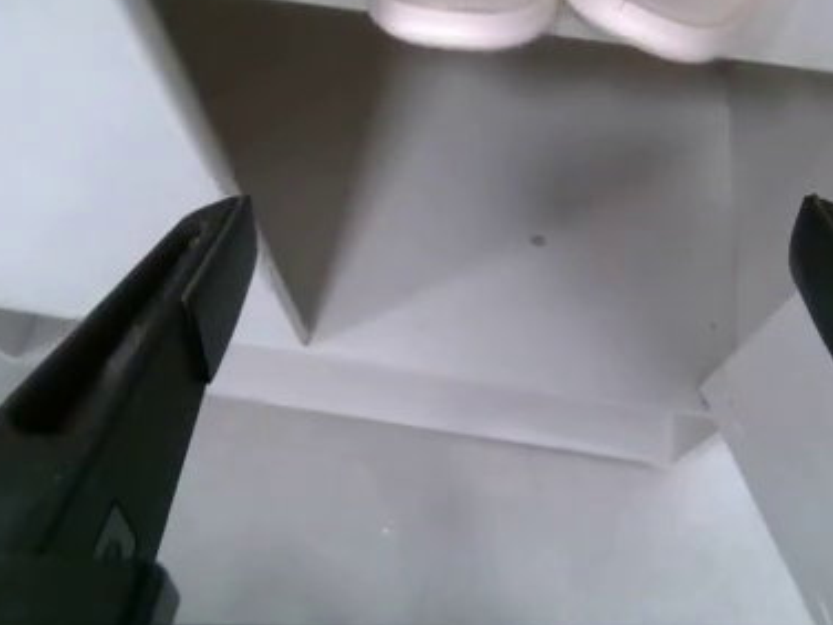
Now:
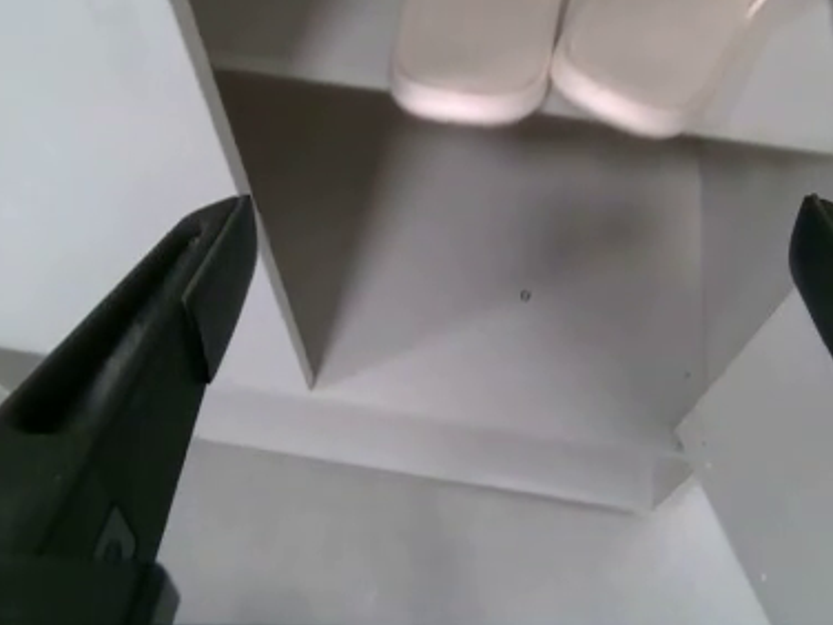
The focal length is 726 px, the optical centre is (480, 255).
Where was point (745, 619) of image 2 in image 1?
[769, 577]
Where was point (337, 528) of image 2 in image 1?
[343, 483]
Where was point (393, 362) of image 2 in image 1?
[394, 314]
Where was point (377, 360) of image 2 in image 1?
[377, 312]
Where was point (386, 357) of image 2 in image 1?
[387, 310]
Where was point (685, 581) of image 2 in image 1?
[707, 535]
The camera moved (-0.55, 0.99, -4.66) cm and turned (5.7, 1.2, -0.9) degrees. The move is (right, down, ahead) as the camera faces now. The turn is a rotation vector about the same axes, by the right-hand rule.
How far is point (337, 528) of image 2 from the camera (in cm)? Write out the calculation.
Same point in image 1: (343, 483)
Lens distortion: small
With the camera's turn undone = (343, 483) rotated by (-5.7, -1.2, 0.9) degrees = (317, 564)
Parallax in y = 564 − 528 = 36 px
Pixels from centre = 564 − 255 = 309 px
Depth = (focal length × move down − pixels from centre × move ahead) / parallax = (726 × 0.99 − 309 × (-4.66)) / 36 = (718.74 − (-1439.94)) / 36 = 2158.68 / 36 = 60.0 cm
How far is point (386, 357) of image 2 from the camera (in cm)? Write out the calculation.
Same point in image 1: (387, 310)
Lens distortion: small
With the camera's turn undone = (387, 310) rotated by (-5.7, -1.2, 0.9) degrees = (369, 382)
Parallax in y = 382 − 357 = 25 px
Pixels from centre = 382 − 255 = 127 px
Depth = (focal length × move down − pixels from centre × move ahead) / parallax = (726 × 0.99 − 127 × (-4.66)) / 25 = (718.74 − (-591.82)) / 25 = 1310.56 / 25 = 52.4 cm
